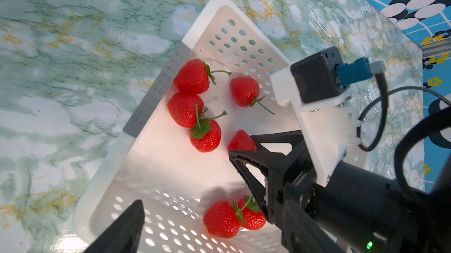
What's the forward offset of the strawberry located at (194, 75) from the fingertips along the tool axis in cm?
13.7 centimeters

Should the TCP slide left or right to align with the white basket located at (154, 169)?
Left

Along the gripper's forward direction, how far do the fingertips have left to the white basket in cm?
9.5 centimeters

Would lining up on the strawberry located at (194, 75) mean heading right? Answer yes or no.
No

